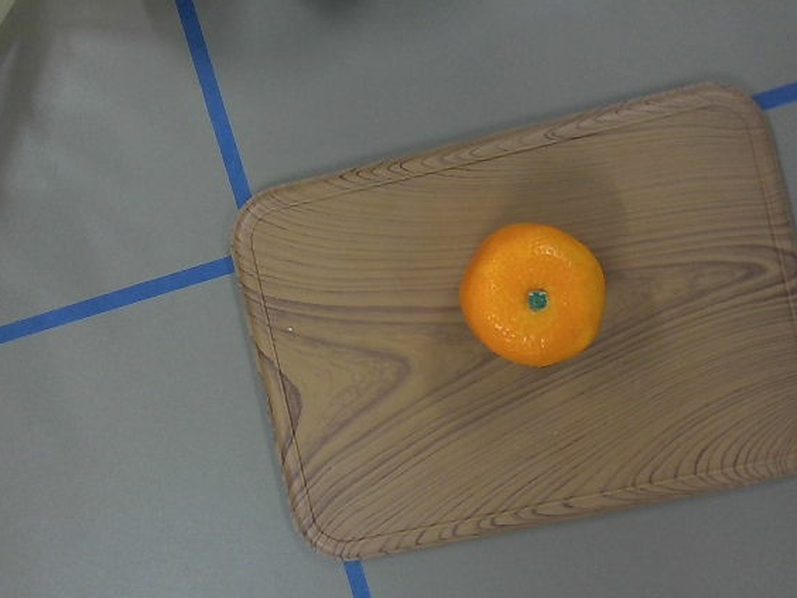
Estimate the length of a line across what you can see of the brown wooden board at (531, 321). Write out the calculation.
True size ≈ 21.7 cm
Endpoints: (489, 136), (576, 516)
Size in the image = √((576 - 489)² + (516 - 136)²) = 390 px
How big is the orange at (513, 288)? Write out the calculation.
True size ≈ 6.8 cm
Endpoints: (464, 274), (601, 313)
Size in the image = √((601 - 464)² + (313 - 274)²) = 142 px
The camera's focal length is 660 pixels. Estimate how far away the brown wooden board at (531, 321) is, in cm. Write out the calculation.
Depth = focal length · true size / size in the image = 660 · 21.7 / 390 = 36.7 cm
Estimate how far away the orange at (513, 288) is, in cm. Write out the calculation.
Depth = focal length · true size / size in the image = 660 · 6.8 / 142 = 31.6 cm
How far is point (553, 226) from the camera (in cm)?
36.3
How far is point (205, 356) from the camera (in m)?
0.389
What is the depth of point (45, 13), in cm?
39.9
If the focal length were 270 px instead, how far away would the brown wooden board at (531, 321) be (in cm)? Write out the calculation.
Depth = focal length · true size / size in the image = 270 · 21.7 / 390 = 15.0 cm
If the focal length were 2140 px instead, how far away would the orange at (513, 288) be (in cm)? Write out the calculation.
Depth = focal length · true size / size in the image = 2140 · 6.8 / 142 = 102.5 cm
